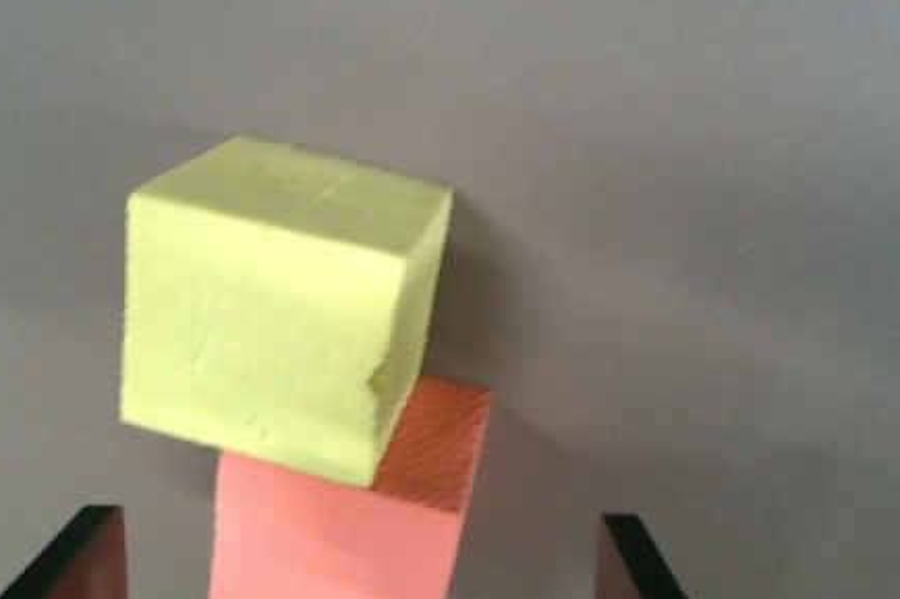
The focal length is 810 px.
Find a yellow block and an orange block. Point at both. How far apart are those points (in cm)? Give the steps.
Yellow block: at (278, 309), depth ≈ 17.3 cm
Orange block: at (345, 546), depth ≈ 19.3 cm
Difference across the image ≈ 6.0 cm
Depth difference = 19.3 − 17.3 = 2.0 cm
Distance = √(difference across the image² + depth difference²) = √(6.0² + 2.0²) = 6.3 cm
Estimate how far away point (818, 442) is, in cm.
21.9
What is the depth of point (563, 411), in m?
0.232
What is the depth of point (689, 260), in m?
0.210
